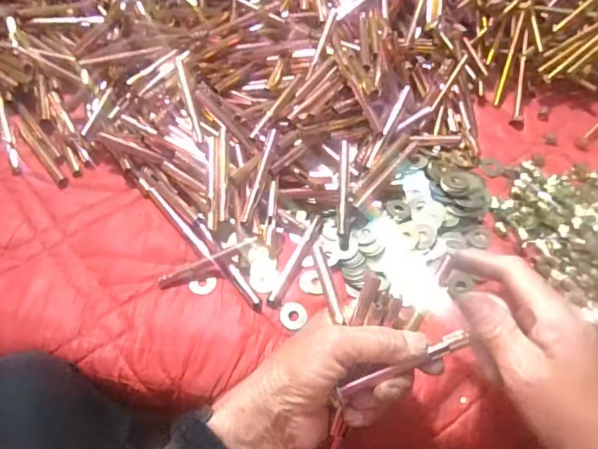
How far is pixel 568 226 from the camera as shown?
0.430m

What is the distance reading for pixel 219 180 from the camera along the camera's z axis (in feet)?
1.382

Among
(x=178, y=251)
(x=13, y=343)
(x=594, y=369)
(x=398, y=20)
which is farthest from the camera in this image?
(x=398, y=20)

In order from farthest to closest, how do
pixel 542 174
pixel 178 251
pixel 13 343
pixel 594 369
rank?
pixel 542 174 → pixel 178 251 → pixel 13 343 → pixel 594 369

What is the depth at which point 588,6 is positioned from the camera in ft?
1.769

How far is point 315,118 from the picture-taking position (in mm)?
455

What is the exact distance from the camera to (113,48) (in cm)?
47.8

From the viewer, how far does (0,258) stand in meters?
0.403

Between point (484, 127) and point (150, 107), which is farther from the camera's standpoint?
point (484, 127)

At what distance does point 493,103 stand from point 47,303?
478 mm

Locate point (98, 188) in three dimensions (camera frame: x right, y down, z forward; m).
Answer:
(-0.189, -0.033, 0.452)

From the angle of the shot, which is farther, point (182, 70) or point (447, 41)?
point (447, 41)

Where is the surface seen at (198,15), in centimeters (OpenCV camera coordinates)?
(-10.9, -22.7, 52.8)

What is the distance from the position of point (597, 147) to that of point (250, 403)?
1.421ft

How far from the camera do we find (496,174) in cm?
48.5

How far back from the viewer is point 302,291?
0.406m

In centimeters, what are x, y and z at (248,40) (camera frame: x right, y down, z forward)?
(-5.5, -19.9, 52.6)

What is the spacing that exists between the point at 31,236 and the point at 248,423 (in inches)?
10.47

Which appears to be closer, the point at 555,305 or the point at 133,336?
the point at 555,305

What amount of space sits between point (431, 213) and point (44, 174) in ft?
1.170

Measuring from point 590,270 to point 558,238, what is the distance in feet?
0.114

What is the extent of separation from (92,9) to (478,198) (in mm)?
461

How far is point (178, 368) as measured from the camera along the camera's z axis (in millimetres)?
370
